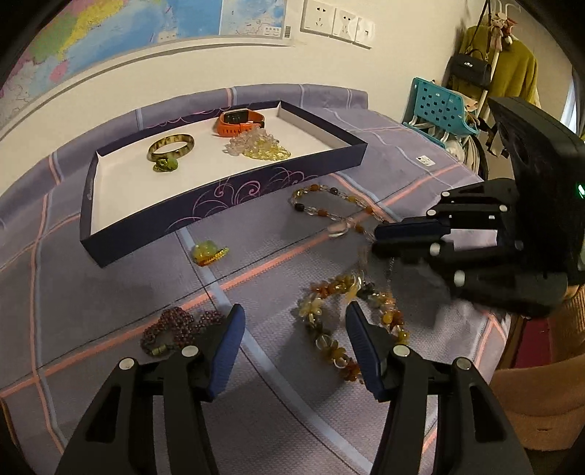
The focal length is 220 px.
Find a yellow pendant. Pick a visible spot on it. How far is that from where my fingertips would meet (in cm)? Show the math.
Where the fingertips would meet: at (292, 310), depth ≈ 13.1 cm
Yellow pendant: at (208, 251), depth ≈ 14.3 cm
Ahead = object depth − fingertip depth = 14.3 − 13.1 = 1.2 cm
Right of the fingertips ≈ -5.6 cm
Down from the fingertips ≈ -3.5 cm
Distance = √(ahead² + right² + down²) = √(1.2² + (-5.6)² + (-3.5)²) = 6.7 cm
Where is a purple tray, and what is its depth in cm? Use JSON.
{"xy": [219, 205], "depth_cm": 17.2}
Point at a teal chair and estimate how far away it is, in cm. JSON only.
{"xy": [434, 102], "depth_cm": 58.7}
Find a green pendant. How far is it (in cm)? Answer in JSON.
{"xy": [166, 166], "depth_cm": 19.9}
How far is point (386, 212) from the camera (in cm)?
20.6
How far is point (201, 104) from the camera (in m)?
0.303
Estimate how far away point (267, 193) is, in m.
0.198
